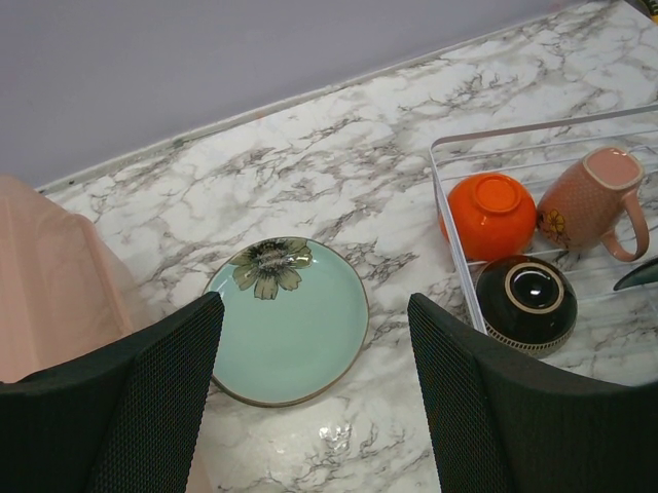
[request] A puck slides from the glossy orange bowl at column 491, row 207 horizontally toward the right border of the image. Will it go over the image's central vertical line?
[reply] no
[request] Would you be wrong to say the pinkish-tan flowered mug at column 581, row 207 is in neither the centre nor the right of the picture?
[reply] yes
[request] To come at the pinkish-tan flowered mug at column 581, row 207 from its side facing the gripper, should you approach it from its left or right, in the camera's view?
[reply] left
